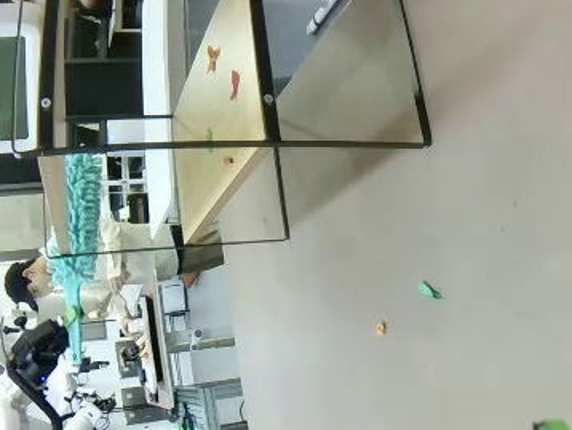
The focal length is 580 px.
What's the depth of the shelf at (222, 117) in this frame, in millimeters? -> 579
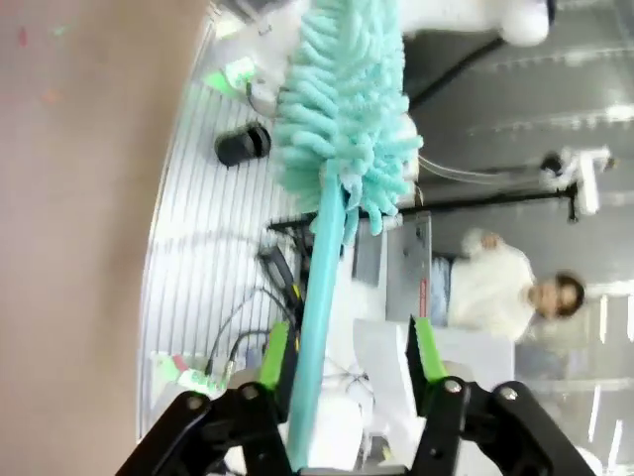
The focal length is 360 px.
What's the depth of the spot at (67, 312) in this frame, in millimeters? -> 385
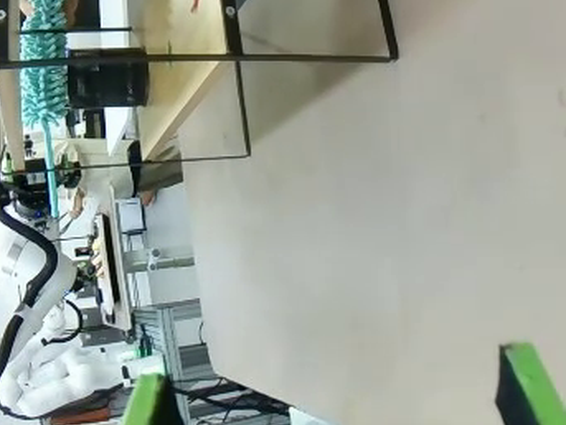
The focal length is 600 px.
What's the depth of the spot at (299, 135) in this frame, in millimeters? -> 716
